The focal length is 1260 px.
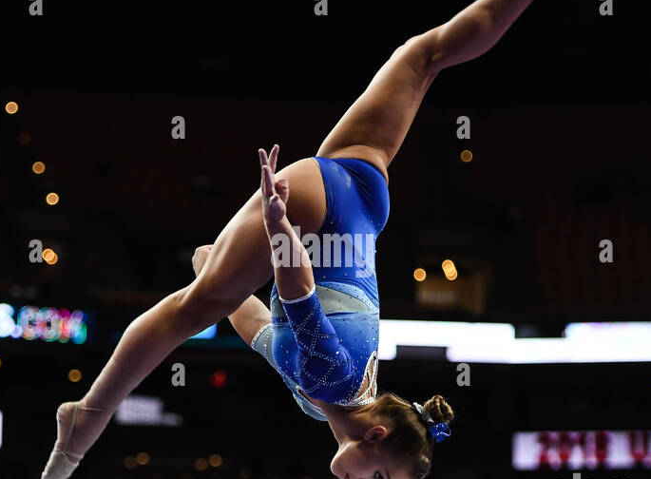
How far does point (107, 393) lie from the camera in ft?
12.7

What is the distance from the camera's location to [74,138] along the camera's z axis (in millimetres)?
15933

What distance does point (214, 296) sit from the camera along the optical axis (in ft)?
12.3

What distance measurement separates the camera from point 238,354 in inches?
580

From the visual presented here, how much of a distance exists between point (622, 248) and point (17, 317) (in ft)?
24.6

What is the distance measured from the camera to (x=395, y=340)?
14378 millimetres

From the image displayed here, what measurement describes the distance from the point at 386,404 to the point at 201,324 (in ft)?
1.99

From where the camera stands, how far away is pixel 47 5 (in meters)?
14.5

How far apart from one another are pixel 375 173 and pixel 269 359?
0.68 m

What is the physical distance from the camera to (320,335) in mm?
3396

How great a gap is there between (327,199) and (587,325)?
10.9 meters

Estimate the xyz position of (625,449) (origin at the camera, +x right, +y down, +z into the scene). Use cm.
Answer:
(341, 238, 1417)

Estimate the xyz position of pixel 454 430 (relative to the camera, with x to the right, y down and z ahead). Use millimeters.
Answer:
(1554, 2290, 15009)

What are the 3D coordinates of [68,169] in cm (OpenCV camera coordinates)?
(-321, -87, 1573)

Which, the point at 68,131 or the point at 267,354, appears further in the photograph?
the point at 68,131

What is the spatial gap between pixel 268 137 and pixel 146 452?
14.3 ft

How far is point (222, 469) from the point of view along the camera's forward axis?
15.5 metres

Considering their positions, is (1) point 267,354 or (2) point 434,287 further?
(2) point 434,287

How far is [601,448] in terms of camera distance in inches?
560

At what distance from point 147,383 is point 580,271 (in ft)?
18.2
